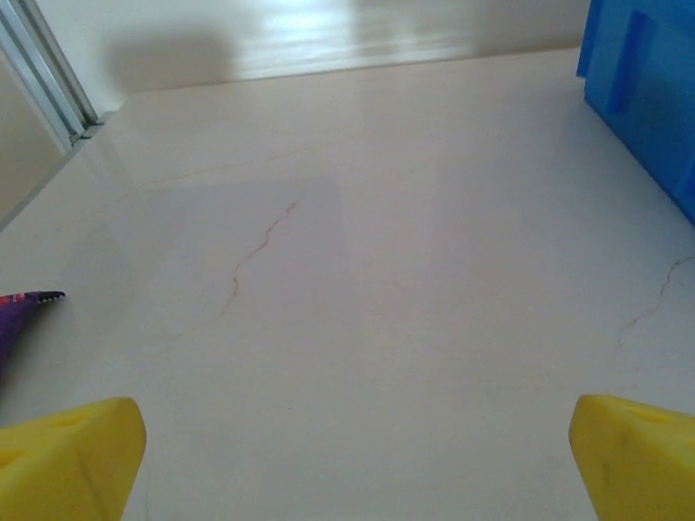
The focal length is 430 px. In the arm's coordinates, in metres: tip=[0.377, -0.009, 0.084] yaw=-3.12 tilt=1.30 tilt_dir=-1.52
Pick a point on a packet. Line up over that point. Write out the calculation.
Packet: pixel (27, 302)
Going straight down, the gripper lands: below the picture
Error right in the picture ≈ -0.166 m
Error up in the picture ≈ 0.095 m
Picture right, in the arm's axes = (cos(yaw), sin(yaw)) = (cos(-3.12), sin(-3.12)) = (-1.000, -0.022)
Picture up, in the arm's axes = (-sin(yaw), cos(yaw)) = (0.022, -1.000)
Move = error right · picture right + error up · picture up = -0.166 · (-1.000, -0.022) + 0.095 · (0.022, -1.000) = (0.168, -0.091) m
Goal = tip + move = (0.377, -0.009) + (0.168, -0.091) = (0.545, -0.100) m
Length of the move = √(0.168² + (-0.091)²) = 0.191 m
Lined up already (within 0.02 m)? 0.191 ≥ 0.02, so no
